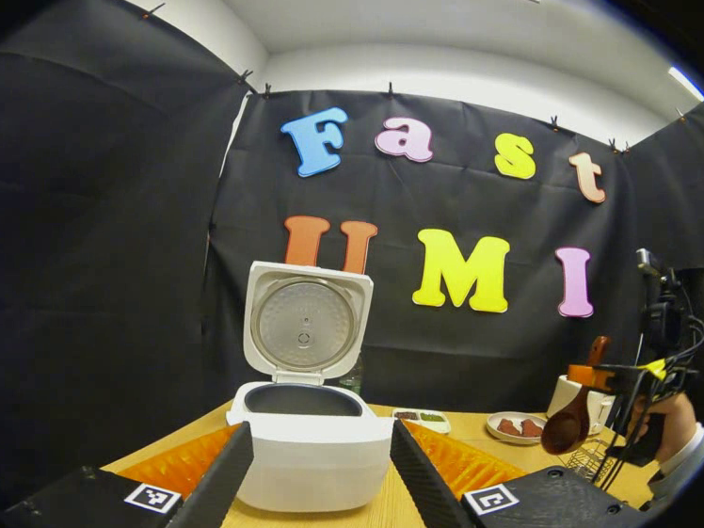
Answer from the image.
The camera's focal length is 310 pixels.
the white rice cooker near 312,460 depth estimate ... 10.0 in
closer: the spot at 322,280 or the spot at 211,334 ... the spot at 322,280
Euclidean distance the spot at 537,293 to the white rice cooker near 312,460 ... 37.9 in
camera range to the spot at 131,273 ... 26.7 in
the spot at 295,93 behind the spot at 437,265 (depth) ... 6.3 in
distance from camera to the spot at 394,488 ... 14.0 in
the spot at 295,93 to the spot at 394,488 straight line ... 60.2 in
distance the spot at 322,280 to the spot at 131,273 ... 22.8 in
